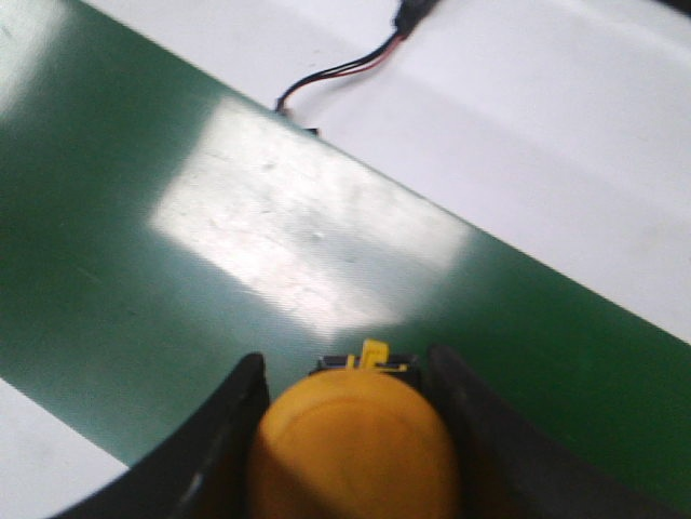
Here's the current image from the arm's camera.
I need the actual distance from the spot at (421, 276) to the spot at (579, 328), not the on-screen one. Roughly 6.0 cm.
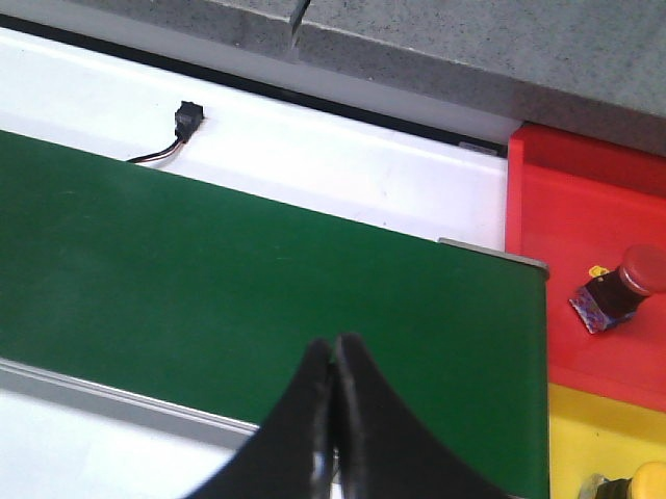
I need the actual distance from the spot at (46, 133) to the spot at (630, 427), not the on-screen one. Roughly 51.5 cm.
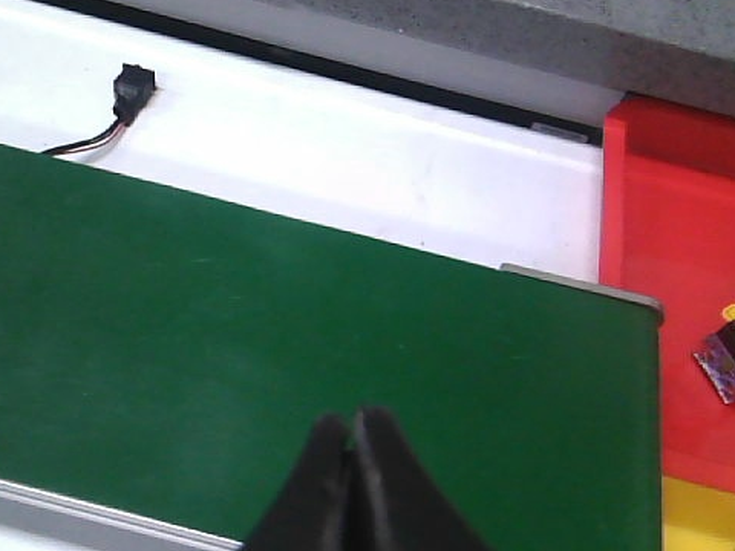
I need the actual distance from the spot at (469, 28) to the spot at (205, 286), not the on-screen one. Roughly 23.3 cm.
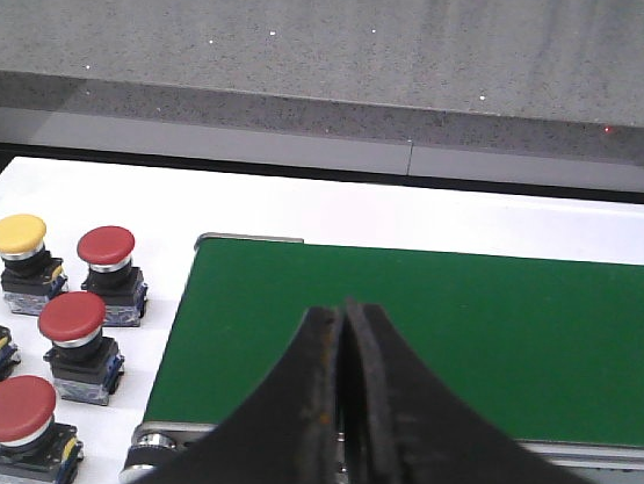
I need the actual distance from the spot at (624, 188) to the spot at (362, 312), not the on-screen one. Roughly 58.7 cm.
